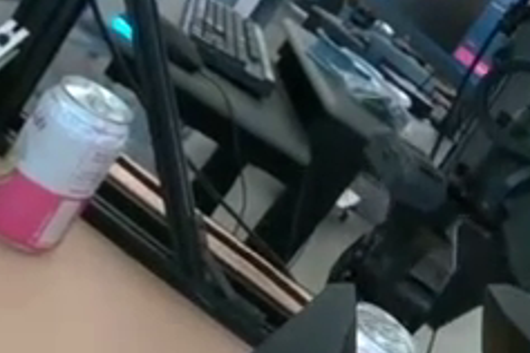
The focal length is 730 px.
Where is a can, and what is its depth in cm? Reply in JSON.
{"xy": [72, 135], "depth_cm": 49.2}
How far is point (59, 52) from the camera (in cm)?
66.5
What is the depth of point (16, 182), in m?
0.505
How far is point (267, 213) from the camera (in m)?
1.108
